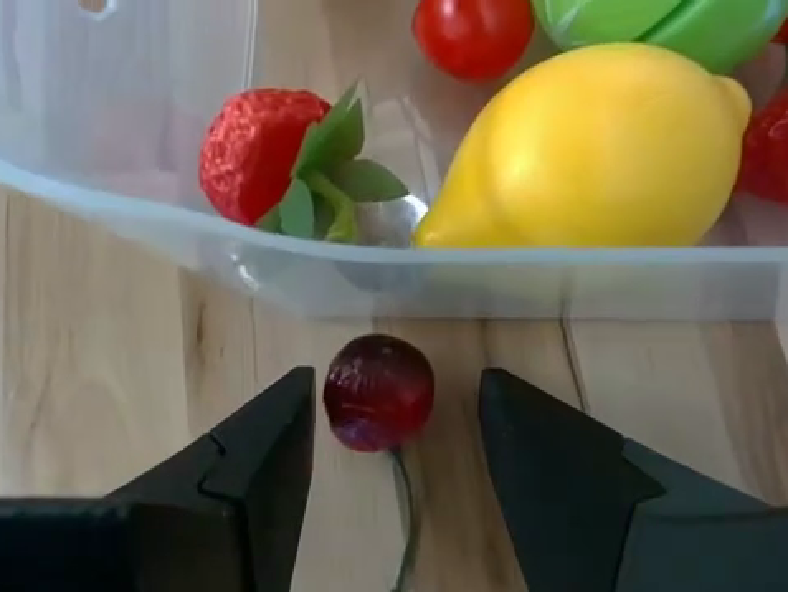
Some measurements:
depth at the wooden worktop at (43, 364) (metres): 0.121
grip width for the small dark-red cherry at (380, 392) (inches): 0.8
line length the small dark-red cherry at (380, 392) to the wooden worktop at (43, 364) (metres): 0.079
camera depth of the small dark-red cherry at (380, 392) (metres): 0.097
